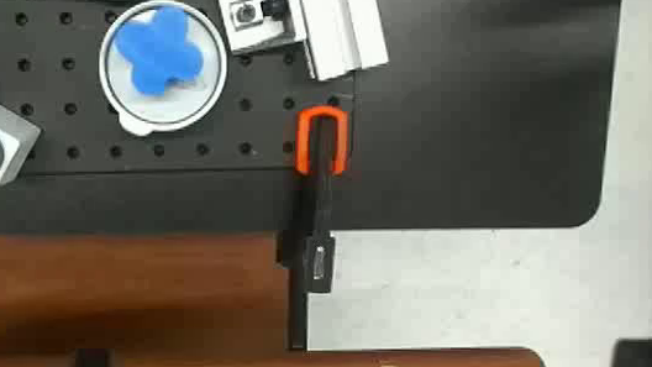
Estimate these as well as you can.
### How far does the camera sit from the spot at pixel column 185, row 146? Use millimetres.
527 mm

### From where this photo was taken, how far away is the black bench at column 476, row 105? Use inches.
22.1 in

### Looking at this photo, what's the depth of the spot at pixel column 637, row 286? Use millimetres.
1385 mm

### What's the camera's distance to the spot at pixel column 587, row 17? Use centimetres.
56.6 cm

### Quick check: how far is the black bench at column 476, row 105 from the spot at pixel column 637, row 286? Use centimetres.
92.1 cm

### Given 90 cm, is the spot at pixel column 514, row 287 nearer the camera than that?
No

